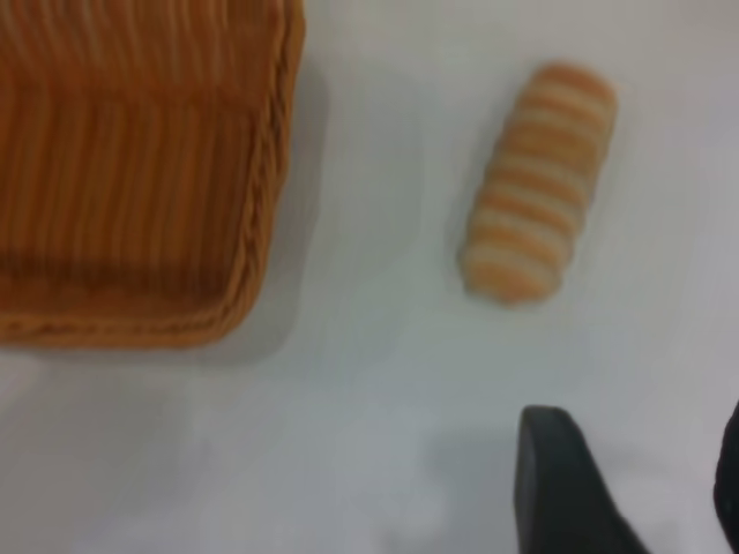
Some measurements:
Q: If I drew a straight line from the basket at (144,109) to the bread at (527,219), how long would it be? Use a full sentence.
A: The direct distance between the basket at (144,109) and the bread at (527,219) works out to 255 mm.
Q: Hey, how wide's the bread at (527,219)? Use a full sentence.
A: The bread at (527,219) is approximately 62 mm in width.
Q: i need the depth for the basket at (144,109)
Use a full sentence.
A: From the lens, the basket at (144,109) is about 459 mm away.
Q: What's the end-to-end length of the bread at (527,219)? Use a full sentence.
A: The overall length of the bread at (527,219) works out to 147 mm.
Q: How far is the bread at (527,219) from where the picture was taken? Use a full sentence.
A: From where the picture was taken, the bread at (527,219) is about 395 mm away.
